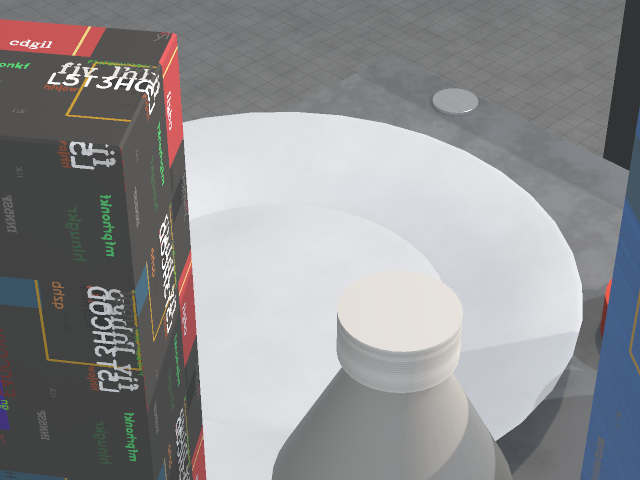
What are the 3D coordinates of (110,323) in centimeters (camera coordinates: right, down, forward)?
(-5.7, 2.3, 39.1)

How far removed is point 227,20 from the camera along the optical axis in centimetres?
255.3

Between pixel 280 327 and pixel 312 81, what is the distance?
178.5 cm

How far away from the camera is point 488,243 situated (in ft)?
2.177

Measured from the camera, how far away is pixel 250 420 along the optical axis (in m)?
0.584

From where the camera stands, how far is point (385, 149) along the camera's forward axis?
716mm

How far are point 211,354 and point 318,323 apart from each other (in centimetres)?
5.0

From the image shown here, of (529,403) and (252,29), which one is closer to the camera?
(529,403)

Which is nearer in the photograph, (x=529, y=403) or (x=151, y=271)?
(x=151, y=271)

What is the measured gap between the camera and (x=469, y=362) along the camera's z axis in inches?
23.79

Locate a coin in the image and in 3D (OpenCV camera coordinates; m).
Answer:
[455,101], at (0.073, -0.075, 0.780)

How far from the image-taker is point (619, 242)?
461 millimetres

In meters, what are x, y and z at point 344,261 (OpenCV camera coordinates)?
(0.011, 0.010, 0.666)

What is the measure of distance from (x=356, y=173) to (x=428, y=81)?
0.374ft

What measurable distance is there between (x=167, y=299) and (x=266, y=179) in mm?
293

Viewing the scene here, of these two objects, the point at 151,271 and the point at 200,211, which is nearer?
the point at 151,271

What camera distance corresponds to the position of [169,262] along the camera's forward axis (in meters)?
0.420

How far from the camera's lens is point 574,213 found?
0.703 m
